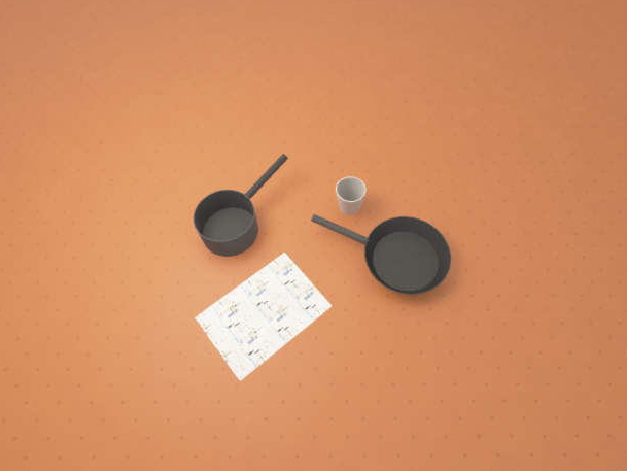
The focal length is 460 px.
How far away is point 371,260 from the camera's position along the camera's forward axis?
1.288m

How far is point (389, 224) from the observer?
132.2 cm

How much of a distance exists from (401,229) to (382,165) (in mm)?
247

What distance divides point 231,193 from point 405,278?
0.552 metres

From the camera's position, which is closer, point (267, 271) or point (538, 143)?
point (267, 271)

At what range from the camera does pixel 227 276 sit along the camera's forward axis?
4.248 ft

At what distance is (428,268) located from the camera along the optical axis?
1.282 meters

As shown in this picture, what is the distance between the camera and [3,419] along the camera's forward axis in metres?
1.139

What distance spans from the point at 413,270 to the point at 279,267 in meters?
0.376

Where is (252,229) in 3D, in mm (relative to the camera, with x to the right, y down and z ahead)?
(-169, -18, 1287)

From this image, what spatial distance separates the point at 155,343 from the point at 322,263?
48.1 centimetres

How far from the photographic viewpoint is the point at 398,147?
1.497 meters

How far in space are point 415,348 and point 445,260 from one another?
0.848ft

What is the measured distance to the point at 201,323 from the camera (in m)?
1.234

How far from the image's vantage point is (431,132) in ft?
5.004

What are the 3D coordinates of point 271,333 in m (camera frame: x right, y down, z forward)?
(-0.109, 0.253, 1.214)

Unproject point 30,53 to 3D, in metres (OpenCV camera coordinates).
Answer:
(-1.084, -0.699, 1.766)

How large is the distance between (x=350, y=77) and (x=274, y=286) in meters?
0.855

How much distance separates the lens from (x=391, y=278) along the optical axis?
127.1 cm
